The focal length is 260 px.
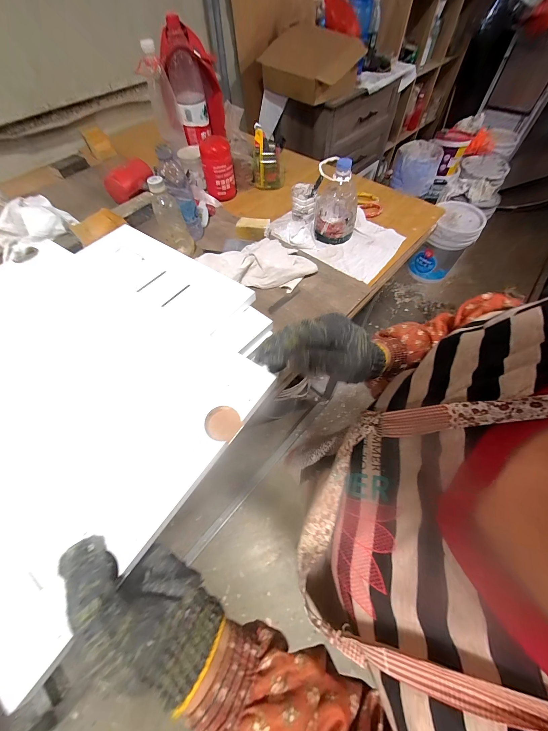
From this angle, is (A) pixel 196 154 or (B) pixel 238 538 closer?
(A) pixel 196 154

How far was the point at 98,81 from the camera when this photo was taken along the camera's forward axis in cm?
109.8

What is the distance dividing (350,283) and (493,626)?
557mm

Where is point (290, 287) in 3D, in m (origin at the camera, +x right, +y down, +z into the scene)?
(0.036, -0.174, 0.583)

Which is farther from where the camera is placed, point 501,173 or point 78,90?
point 501,173

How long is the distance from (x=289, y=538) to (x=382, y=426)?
1.067m

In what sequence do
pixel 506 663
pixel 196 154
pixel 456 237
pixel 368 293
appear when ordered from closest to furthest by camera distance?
pixel 506 663 < pixel 368 293 < pixel 196 154 < pixel 456 237

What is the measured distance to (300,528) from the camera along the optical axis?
1.093m

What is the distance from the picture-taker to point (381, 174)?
205.4 centimetres

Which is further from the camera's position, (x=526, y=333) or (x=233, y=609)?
(x=233, y=609)

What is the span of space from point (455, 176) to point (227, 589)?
107.37 inches

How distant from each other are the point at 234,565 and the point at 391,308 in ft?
5.289

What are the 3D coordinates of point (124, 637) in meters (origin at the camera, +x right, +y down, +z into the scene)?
(-0.094, 0.171, 0.164)

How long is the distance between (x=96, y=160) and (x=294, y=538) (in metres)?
1.649

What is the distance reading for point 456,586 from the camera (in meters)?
0.153

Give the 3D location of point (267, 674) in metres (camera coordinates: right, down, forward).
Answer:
(-0.005, 0.224, 0.189)

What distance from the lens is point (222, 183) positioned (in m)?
0.747

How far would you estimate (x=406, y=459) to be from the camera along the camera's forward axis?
21.5cm

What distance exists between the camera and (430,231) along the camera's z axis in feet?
2.421

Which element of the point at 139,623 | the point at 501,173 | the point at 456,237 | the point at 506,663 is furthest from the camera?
the point at 501,173

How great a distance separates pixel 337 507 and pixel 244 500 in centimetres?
100.1

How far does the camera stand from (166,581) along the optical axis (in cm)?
20.3

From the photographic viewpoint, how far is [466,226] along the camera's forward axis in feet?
5.065
